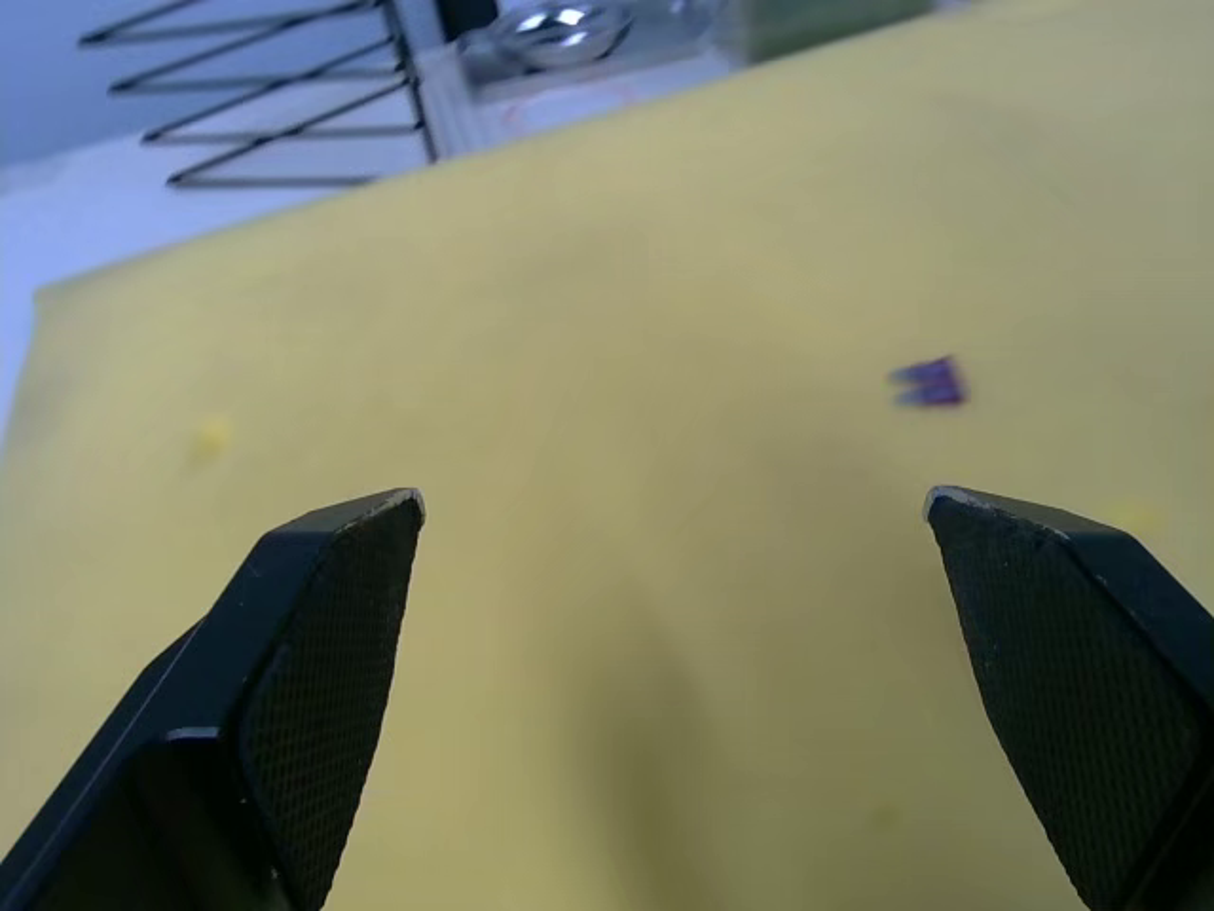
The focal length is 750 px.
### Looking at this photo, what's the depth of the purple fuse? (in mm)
231 mm

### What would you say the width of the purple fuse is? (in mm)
21 mm

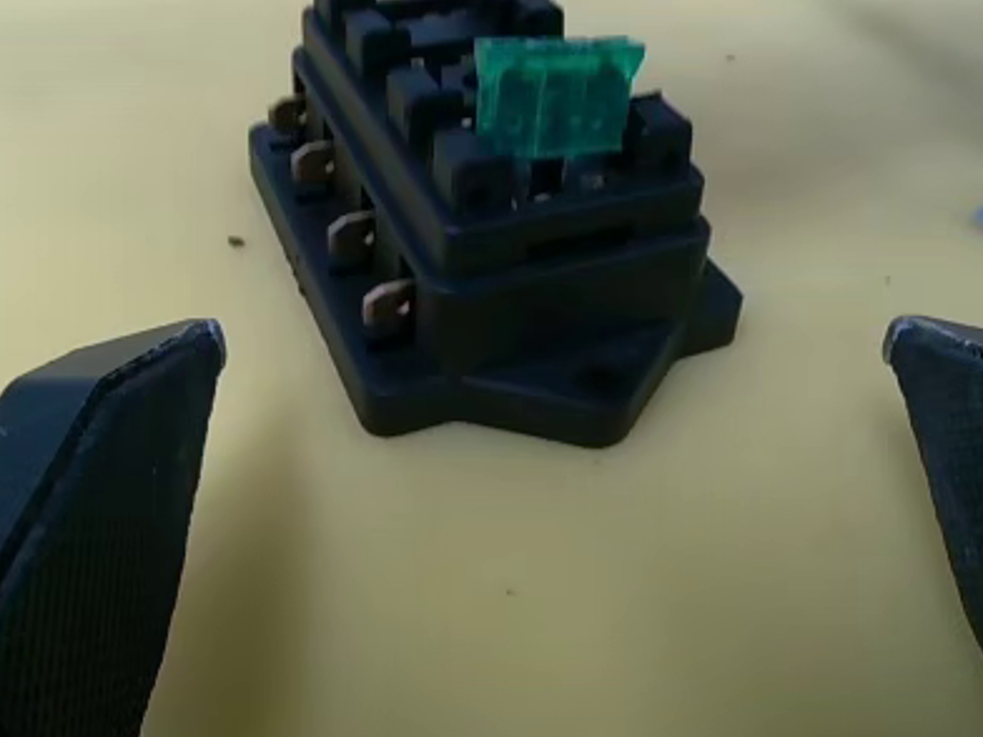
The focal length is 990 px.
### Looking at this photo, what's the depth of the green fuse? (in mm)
107 mm

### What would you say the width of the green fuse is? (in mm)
18 mm

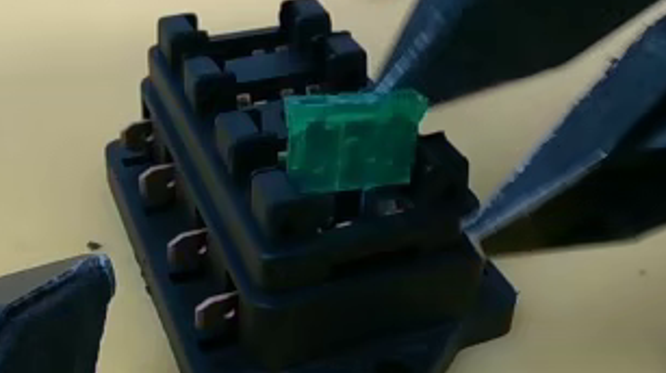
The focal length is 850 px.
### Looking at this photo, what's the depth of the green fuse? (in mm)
111 mm

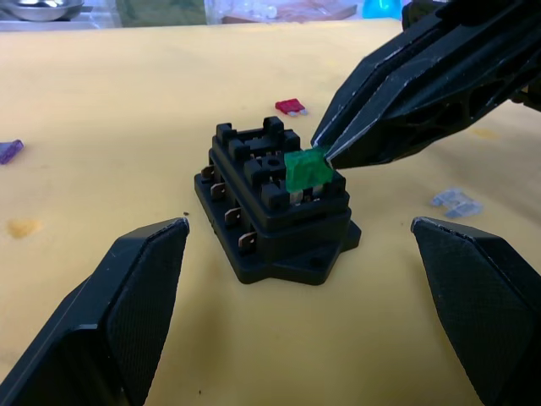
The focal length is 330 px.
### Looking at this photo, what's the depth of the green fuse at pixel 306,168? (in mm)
105 mm

